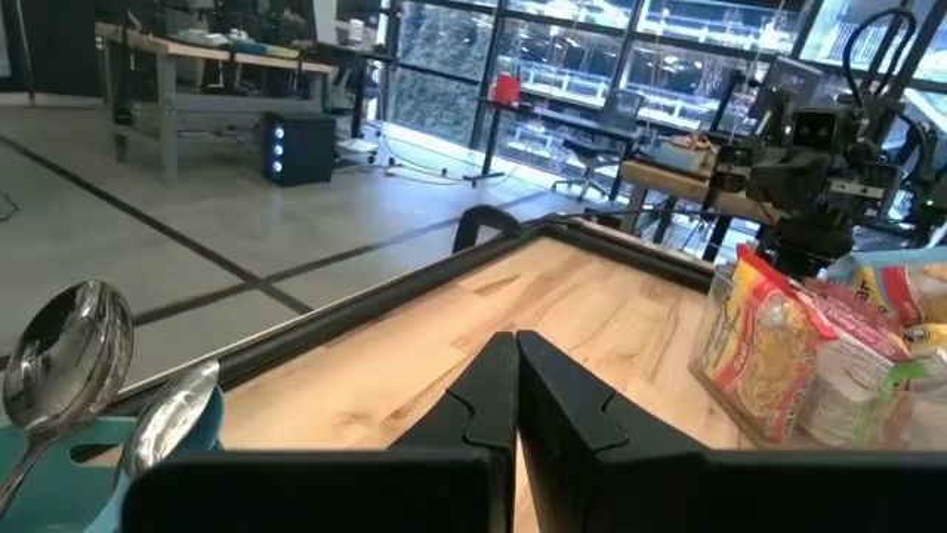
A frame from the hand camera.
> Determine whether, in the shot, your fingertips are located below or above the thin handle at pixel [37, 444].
Above
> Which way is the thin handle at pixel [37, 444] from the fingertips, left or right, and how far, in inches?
Left: 7.3 inches
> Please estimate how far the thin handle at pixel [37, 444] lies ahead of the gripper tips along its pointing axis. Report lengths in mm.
57 millimeters
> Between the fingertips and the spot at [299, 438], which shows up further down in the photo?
The spot at [299, 438]
